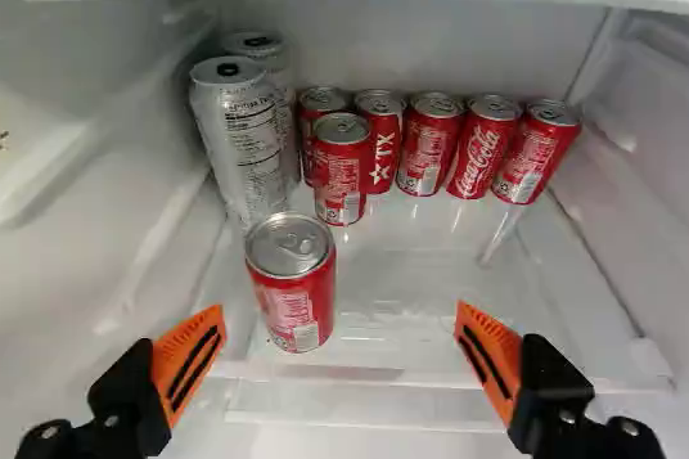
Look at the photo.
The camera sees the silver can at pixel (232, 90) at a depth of 21.0 centimetres.
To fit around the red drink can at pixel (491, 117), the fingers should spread 4.8 centimetres.
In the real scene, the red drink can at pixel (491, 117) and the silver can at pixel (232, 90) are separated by 23.5 centimetres, point to point.
